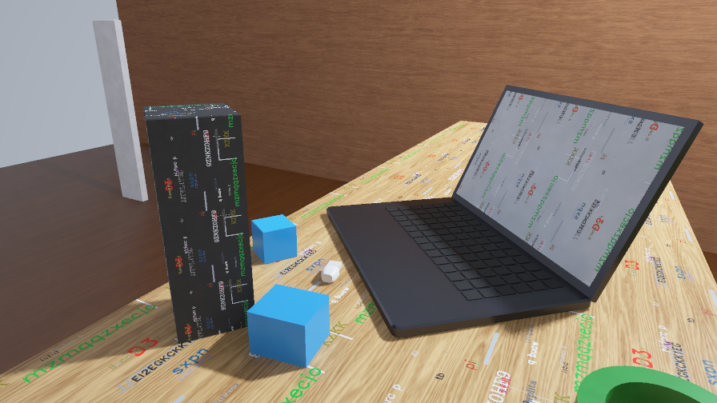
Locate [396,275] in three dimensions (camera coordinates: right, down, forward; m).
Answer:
(0.041, 0.081, 0.494)

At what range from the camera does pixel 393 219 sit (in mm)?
645

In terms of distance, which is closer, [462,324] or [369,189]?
[462,324]

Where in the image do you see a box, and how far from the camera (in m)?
[202, 215], 0.370 m

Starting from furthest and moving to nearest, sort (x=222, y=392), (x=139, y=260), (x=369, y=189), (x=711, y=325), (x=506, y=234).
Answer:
(x=139, y=260) > (x=369, y=189) > (x=506, y=234) > (x=711, y=325) > (x=222, y=392)

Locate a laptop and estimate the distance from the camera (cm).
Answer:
(518,216), 58.4 cm

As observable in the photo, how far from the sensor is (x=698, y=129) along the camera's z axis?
417 mm

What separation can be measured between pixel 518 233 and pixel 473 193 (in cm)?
12.8

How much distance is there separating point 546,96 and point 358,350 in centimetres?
42.9

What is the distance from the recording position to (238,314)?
414 millimetres

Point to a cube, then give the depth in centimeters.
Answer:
(274, 238), 53.3 centimeters

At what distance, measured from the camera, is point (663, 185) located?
42.8cm

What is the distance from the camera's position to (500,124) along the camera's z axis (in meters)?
0.681

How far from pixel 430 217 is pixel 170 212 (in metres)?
0.389

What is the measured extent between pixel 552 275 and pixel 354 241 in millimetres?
233

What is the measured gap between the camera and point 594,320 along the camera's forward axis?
17.40 inches

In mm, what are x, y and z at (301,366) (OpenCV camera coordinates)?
(-47, 136, 373)

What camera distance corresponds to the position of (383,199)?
0.758 m

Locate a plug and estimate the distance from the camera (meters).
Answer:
(331, 271), 0.496 meters

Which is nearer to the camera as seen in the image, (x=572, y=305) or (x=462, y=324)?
(x=462, y=324)

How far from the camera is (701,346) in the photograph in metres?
0.406
